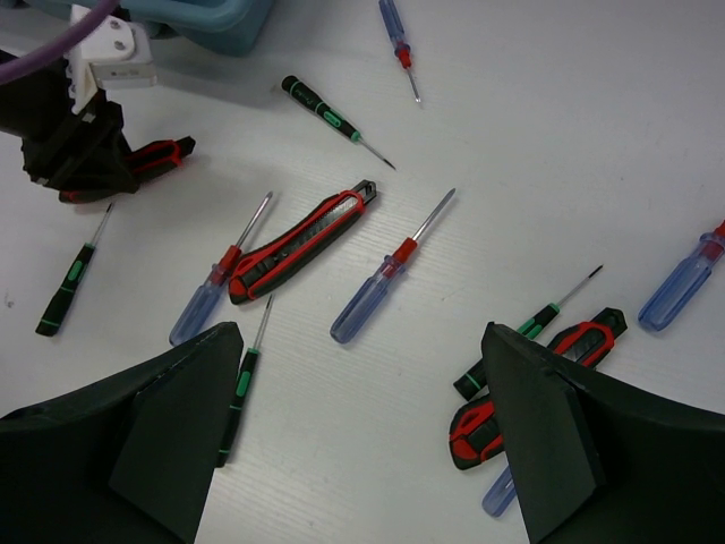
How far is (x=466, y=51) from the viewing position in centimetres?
41.0

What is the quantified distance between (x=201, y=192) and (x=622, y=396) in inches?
16.68

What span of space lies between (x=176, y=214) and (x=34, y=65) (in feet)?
0.557

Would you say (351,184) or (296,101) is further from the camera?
(296,101)

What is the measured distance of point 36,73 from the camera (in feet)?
1.041

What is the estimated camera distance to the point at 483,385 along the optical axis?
1.068 ft

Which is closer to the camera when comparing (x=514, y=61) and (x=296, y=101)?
(x=514, y=61)

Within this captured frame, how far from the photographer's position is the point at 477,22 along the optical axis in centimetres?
41.5

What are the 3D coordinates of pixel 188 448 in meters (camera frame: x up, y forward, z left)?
(-0.042, 0.106, 0.041)

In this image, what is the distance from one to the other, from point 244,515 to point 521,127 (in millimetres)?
393

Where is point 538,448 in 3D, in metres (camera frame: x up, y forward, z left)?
(-0.040, 0.099, -0.040)

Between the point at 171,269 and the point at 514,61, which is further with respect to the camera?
the point at 171,269

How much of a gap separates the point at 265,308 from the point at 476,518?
232 millimetres

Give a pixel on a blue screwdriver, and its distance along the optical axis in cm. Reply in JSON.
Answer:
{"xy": [385, 278], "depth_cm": 36.1}

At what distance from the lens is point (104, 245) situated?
45.0 cm

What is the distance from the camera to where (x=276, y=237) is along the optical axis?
407mm

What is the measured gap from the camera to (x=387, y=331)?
1.190ft

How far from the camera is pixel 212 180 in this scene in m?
0.439
